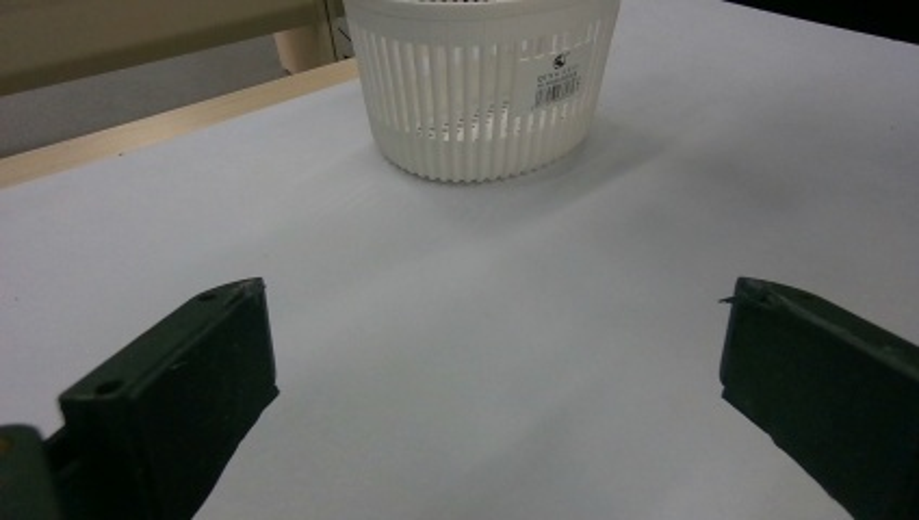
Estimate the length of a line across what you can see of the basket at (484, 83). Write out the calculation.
Real size ≈ 13.8 cm
Edges: (363, 91), (599, 91)
Apparent size = 599 − 363 = 236 px
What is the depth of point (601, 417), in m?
0.182
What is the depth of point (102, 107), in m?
1.827
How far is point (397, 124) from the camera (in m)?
0.271
